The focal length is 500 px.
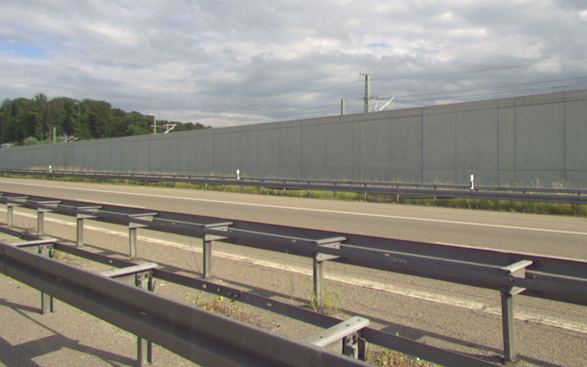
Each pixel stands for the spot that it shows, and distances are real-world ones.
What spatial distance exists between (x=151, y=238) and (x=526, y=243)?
767 centimetres

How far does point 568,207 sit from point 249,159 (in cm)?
2542

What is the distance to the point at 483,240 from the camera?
10.1 m

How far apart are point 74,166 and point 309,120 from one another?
3538 cm

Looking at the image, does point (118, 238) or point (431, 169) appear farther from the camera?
point (431, 169)

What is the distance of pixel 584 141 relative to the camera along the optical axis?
70.1 feet

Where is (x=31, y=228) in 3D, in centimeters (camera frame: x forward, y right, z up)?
(1263, -616, -102)

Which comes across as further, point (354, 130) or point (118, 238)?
point (354, 130)

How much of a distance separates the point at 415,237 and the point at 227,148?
31.4 m

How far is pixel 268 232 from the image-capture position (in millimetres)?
11792

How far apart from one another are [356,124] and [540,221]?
1791 centimetres

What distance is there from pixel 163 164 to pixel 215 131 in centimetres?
810

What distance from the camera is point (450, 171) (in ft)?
87.0

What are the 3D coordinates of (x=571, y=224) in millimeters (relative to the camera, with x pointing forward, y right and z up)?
(13411, 7839, -1144)

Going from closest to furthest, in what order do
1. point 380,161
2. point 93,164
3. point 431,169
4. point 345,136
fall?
point 431,169 → point 380,161 → point 345,136 → point 93,164

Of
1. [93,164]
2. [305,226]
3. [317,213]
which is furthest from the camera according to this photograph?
[93,164]

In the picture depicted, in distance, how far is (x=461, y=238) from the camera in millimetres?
10451

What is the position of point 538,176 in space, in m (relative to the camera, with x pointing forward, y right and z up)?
(23.01, 11.83, 0.29)

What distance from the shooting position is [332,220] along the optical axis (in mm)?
14498

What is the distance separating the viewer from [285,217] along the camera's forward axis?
15.1 m

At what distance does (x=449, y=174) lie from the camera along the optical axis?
87.0 feet

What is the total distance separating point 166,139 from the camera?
46.9 meters

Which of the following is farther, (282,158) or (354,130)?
(282,158)
